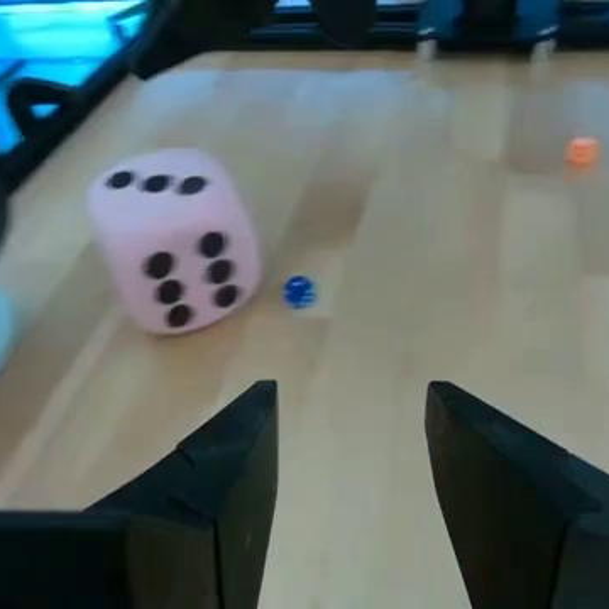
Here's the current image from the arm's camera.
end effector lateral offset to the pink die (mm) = left: 74
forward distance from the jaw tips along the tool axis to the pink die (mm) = 174
